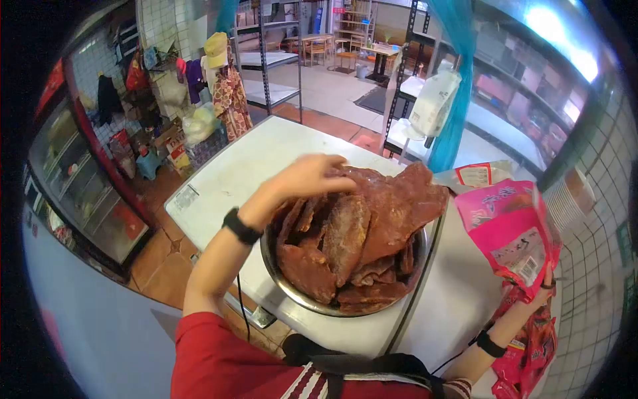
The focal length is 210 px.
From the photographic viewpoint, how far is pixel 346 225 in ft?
1.101

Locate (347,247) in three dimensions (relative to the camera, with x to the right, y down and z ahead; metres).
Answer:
(0.022, 0.067, 0.322)

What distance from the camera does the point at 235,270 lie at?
0.250m

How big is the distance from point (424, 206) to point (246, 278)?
45.4 cm

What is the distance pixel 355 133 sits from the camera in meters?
2.259

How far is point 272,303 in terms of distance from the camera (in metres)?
0.444

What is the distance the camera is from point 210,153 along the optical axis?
1.602 meters

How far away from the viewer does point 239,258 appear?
0.256 metres

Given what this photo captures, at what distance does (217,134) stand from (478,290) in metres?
2.075

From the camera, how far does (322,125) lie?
90.94 inches

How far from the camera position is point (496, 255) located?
0.709ft

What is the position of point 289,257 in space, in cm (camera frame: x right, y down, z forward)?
(-7.9, 9.3, 34.5)

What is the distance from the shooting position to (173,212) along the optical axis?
1.932 feet

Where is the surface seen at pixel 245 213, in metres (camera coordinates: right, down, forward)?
(-0.122, 0.011, 0.263)
